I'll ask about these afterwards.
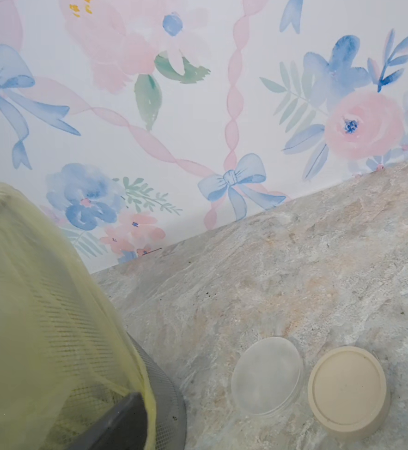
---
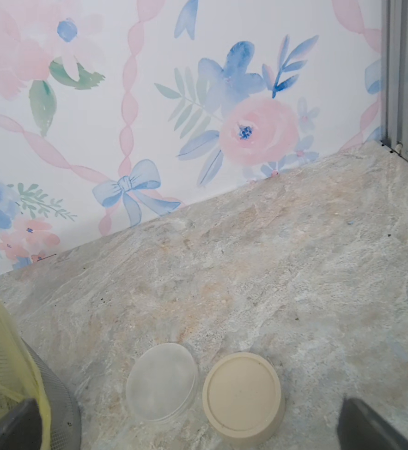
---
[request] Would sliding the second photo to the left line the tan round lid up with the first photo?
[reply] no
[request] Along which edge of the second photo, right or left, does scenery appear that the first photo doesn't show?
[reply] right
